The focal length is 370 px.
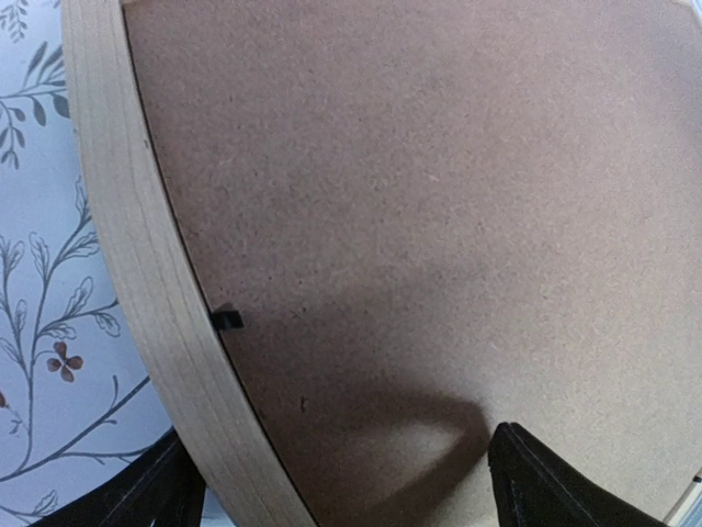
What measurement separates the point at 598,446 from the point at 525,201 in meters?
0.097

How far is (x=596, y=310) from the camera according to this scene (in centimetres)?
10.9

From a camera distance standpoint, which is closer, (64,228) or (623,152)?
(64,228)

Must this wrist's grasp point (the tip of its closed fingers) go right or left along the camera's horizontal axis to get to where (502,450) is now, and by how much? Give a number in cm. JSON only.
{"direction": "right", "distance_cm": 4.1}

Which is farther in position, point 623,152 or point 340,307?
point 623,152

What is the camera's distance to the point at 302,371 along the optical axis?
92 millimetres

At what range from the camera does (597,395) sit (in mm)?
107

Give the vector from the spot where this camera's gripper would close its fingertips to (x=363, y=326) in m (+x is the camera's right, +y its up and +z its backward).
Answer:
(0.004, 0.034, -0.001)

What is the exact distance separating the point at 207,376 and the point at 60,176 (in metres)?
0.079

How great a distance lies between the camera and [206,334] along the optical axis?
0.070 meters

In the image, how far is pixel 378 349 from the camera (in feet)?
0.312

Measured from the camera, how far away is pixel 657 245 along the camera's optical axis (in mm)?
118

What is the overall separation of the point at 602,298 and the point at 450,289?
6.2 centimetres

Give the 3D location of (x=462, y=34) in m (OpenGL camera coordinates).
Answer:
(0.039, 0.076, -0.108)

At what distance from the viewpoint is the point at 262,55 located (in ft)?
0.314

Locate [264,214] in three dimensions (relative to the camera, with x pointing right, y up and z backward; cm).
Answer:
(-2.1, 1.1, -9.3)

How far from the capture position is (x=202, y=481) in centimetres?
8.7

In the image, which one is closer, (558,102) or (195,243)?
(195,243)

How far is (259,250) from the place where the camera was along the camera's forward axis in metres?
0.092

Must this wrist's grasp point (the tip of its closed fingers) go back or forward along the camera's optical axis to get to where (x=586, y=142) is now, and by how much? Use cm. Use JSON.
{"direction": "forward", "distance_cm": 2.0}

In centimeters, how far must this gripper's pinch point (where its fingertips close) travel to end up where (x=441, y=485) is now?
3.2

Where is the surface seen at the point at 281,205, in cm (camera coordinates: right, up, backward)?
(-1.7, 1.3, -9.4)

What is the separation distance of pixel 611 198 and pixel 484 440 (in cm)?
9.7
